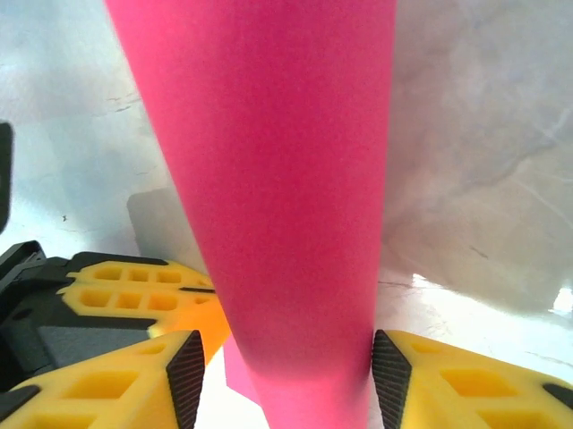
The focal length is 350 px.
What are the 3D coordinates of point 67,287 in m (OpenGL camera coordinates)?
(-0.082, -0.028, -0.134)

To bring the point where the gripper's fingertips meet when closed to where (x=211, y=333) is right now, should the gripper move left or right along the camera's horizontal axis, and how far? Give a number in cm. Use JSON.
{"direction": "left", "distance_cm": 2.9}

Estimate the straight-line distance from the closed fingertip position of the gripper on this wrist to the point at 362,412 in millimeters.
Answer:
40

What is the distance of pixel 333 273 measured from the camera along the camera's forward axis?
0.071 meters

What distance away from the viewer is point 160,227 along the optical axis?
161 mm

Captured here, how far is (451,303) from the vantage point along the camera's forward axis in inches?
4.05

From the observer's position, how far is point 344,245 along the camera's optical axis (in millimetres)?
69

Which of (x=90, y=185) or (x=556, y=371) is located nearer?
(x=556, y=371)

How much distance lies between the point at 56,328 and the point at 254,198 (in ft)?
0.313

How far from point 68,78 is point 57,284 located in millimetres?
89

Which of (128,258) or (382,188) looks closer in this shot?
(382,188)

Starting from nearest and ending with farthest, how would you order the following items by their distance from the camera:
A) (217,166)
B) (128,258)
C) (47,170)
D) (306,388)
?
(217,166), (306,388), (128,258), (47,170)

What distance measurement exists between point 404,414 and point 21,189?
251 mm

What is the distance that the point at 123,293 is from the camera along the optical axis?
135mm

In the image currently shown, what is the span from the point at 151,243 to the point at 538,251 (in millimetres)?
152

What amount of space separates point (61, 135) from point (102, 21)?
0.229 ft

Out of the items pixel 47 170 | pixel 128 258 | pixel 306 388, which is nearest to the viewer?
pixel 306 388

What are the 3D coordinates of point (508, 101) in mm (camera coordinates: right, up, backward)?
(50, 25, -77)

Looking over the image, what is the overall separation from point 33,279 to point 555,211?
0.555 feet

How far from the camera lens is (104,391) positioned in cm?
7.2

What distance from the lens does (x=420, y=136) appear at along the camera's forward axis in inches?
3.49

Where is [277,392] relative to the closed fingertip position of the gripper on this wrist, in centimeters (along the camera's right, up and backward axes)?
(-0.3, -1.4, -0.5)

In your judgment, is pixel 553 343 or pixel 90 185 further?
pixel 90 185

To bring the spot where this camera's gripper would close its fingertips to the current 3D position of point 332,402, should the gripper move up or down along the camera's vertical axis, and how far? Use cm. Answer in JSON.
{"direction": "down", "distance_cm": 1.7}

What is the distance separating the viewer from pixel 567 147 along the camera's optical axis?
2.93 inches

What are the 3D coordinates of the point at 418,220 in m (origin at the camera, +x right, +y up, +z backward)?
(0.038, -0.001, -0.098)

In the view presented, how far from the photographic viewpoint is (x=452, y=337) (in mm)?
107
